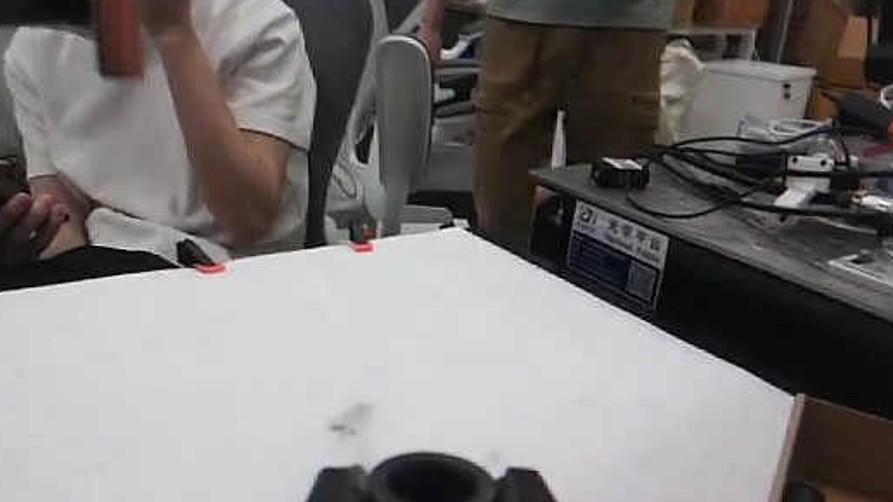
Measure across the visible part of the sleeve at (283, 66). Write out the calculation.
Real size ≈ 13.5 cm
Edge pixels: (261, 132), (298, 24)
Size in pixels = √((298 - 261)² + (132 - 24)²) = 114 px
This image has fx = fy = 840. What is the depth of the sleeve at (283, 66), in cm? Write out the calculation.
Distance = focal length · real size / size in pixels = 840 · 13.5 / 114 = 99.5 cm
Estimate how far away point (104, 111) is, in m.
0.947
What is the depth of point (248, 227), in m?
0.949
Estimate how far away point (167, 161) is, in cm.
95.3
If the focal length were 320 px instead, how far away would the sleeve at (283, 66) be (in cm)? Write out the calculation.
Distance = focal length · real size / size in pixels = 320 · 13.5 / 114 = 37.9 cm
